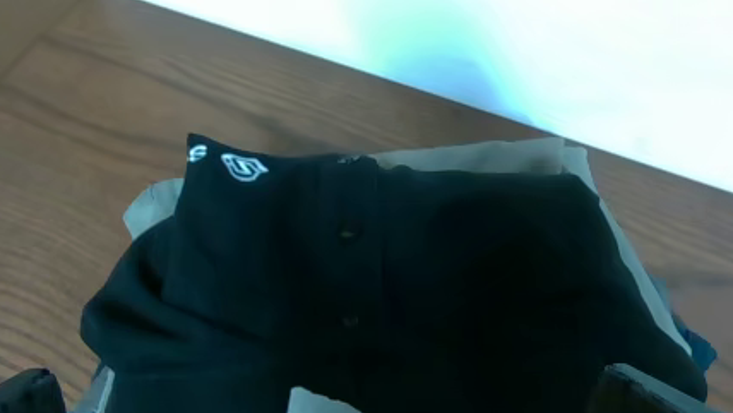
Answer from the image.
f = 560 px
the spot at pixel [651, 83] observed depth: 0.366 meters
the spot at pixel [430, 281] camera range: 0.235 meters
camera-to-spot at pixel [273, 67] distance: 0.463 meters
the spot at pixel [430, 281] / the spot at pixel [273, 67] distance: 0.291 meters
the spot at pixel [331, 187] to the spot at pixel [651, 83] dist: 0.237 meters
